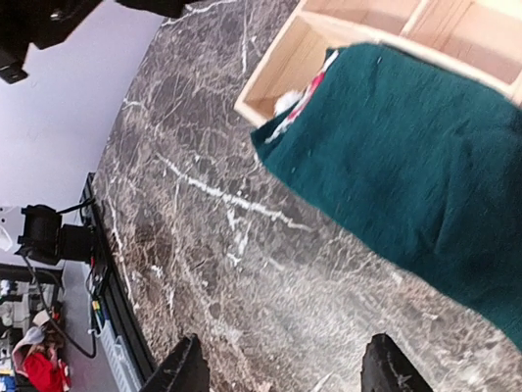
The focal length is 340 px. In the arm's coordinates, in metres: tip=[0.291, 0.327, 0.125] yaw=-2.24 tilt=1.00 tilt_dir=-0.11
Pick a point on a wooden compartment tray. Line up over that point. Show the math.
Wooden compartment tray: pixel (518, 46)
Going straight down, the gripper lands at: (425, 322)
Gap right in the picture ≈ 0.080 m
Gap up in the picture ≈ 0.147 m
Picture right, in the arm's axes = (cos(yaw), sin(yaw)) = (cos(-2.24), sin(-2.24)) = (-0.620, -0.784)
Picture up, in the arm's axes = (-sin(yaw), cos(yaw)) = (0.784, -0.620)
Move = gap right × picture right + gap up × picture up = 0.080 × (-0.620, -0.784) + 0.147 × (0.784, -0.620) = (0.066, -0.154) m
New position = tip + move = (0.291, 0.327) + (0.066, -0.154) = (0.357, 0.173) m
Length of the move = √(0.066² + (-0.154)²) = 0.168 m
Already lined up (within 0.02 m)? 0.168 ≥ 0.02, so no
